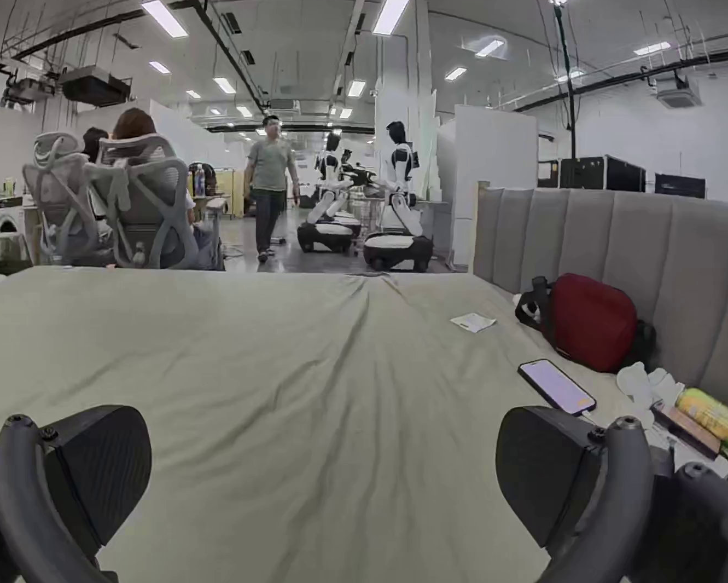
Of the point at (x=213, y=500) and the point at (x=580, y=127), the one sitting further away is the point at (x=580, y=127).
Of the point at (x=94, y=188) and the point at (x=154, y=391), the one sitting further away is the point at (x=94, y=188).
Of the point at (x=343, y=44) and the point at (x=87, y=276), the one sitting further away is the point at (x=343, y=44).
The range from the camera to the point at (x=82, y=67) is 340 centimeters.
The Euclidean distance from the point at (x=343, y=44) to the point at (x=82, y=67) measures 583 centimeters.
